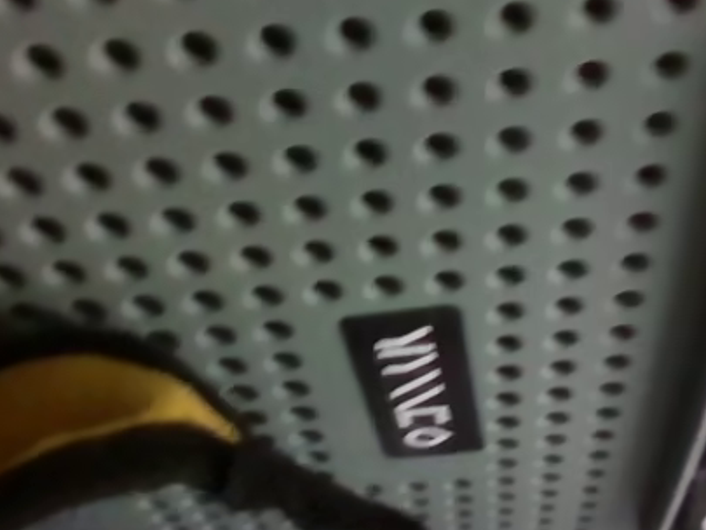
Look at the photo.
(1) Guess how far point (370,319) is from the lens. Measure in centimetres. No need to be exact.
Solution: I'd estimate 18 centimetres.
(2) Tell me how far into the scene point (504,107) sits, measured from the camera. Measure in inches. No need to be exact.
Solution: Looks like 6 inches.
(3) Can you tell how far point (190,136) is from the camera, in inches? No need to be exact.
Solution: It's 6 inches away.
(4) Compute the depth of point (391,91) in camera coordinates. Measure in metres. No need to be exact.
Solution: The camera is 0.14 metres from point (391,91).
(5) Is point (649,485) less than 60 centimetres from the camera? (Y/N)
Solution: Y.
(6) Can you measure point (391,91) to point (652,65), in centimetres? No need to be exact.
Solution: My estimate is 3 centimetres.
